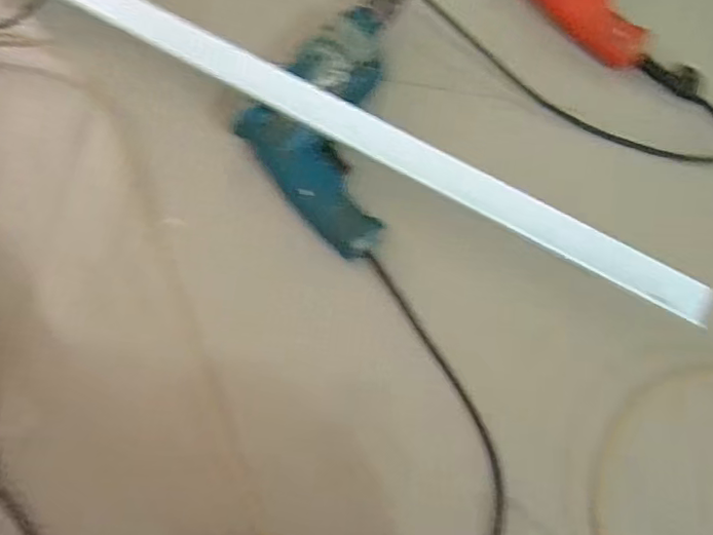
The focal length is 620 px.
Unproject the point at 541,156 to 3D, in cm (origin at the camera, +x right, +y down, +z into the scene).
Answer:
(18.5, -11.1, 60.6)

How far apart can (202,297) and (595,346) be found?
1.138 feet

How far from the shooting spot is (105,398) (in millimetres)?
544

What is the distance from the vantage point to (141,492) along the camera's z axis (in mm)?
530

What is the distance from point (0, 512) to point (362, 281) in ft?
1.121

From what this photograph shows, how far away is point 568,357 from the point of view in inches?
21.80

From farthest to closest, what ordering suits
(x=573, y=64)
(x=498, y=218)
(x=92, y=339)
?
(x=573, y=64)
(x=92, y=339)
(x=498, y=218)

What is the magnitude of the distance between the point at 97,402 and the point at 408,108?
1.299 ft

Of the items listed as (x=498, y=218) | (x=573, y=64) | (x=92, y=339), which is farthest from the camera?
(x=573, y=64)

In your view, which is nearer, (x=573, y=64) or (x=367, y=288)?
(x=367, y=288)

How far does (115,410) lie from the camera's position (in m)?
0.543

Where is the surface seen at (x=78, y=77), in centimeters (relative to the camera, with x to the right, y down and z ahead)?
(-25.8, -17.8, 56.7)

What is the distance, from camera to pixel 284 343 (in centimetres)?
54.8

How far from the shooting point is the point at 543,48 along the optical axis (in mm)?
620

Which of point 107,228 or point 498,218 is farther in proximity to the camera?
point 107,228

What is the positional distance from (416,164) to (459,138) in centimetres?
12.2

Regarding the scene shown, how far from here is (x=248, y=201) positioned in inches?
21.68

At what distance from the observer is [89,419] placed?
540mm

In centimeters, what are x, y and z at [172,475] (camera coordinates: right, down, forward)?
(-15.3, 17.2, 53.5)

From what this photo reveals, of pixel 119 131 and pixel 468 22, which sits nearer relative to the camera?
pixel 119 131

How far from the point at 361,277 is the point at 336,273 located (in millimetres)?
22

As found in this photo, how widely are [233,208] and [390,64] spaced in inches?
8.43

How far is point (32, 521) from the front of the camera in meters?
0.515
